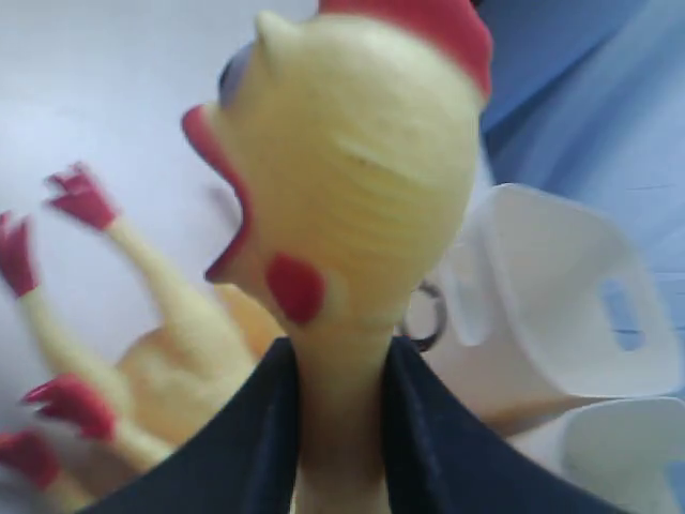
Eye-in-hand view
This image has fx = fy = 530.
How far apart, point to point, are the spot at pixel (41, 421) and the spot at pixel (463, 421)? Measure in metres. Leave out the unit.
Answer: 0.315
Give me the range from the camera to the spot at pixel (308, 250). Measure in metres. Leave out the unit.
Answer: 0.092
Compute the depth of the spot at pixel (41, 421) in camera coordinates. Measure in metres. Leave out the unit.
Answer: 0.312
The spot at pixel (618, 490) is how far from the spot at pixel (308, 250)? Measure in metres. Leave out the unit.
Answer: 0.542
